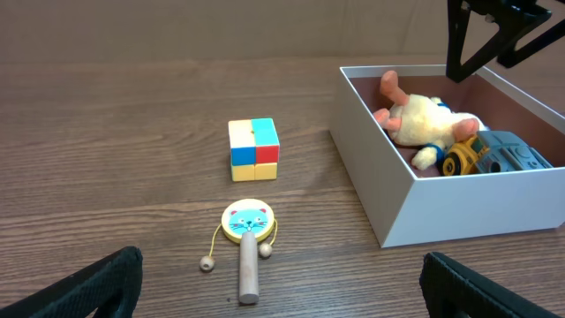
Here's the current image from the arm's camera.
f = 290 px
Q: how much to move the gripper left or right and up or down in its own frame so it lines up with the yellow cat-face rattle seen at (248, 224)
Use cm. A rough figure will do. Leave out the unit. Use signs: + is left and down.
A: [3, 10]
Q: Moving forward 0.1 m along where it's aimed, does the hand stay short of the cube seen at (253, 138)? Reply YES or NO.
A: YES.
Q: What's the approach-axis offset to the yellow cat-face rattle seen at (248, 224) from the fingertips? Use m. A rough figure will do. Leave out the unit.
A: 0.14
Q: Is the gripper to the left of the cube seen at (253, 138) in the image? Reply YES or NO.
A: NO.
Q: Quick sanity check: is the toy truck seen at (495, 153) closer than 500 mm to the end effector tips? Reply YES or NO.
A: YES.
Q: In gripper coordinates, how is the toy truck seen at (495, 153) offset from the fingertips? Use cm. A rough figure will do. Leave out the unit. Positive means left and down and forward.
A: [-20, 4, 18]
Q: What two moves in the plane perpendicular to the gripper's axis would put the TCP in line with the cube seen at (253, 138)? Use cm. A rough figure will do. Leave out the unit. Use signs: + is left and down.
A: [3, 4]
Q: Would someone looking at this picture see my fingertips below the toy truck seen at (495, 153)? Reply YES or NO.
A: YES.
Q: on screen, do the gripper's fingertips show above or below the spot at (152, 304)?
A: Above.
